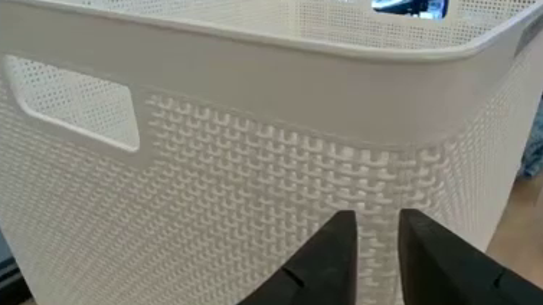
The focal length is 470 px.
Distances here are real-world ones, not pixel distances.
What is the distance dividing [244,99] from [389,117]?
4.2 cm

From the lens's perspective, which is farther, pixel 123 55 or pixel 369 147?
pixel 123 55

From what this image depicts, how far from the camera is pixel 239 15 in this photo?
1.407ft

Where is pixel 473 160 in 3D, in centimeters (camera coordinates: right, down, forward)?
(7.4, 0.3, 16.3)

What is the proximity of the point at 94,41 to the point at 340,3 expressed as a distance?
1.216 feet

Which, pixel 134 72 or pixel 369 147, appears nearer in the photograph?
pixel 369 147

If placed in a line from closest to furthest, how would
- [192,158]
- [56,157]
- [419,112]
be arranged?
[419,112] < [192,158] < [56,157]

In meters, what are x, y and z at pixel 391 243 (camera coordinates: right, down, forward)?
(0.034, 0.026, 0.131)

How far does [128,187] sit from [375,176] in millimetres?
111

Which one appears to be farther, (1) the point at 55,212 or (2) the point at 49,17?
(1) the point at 55,212

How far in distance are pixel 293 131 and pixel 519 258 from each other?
1.071 feet

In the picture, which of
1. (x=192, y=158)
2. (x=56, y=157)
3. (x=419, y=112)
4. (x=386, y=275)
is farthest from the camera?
(x=56, y=157)

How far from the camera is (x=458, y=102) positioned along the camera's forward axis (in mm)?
115

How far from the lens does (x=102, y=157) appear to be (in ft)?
0.646

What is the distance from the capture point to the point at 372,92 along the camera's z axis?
110 millimetres

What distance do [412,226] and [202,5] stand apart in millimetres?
335

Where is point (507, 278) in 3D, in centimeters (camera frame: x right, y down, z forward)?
(3.6, 1.9, 6.6)

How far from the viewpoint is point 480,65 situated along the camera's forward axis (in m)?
0.117

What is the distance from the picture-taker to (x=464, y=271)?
2.75 inches

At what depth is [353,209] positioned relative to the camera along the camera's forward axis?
13.0 cm

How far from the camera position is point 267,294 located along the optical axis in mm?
67

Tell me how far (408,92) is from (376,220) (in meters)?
0.039

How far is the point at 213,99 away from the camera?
14.3cm
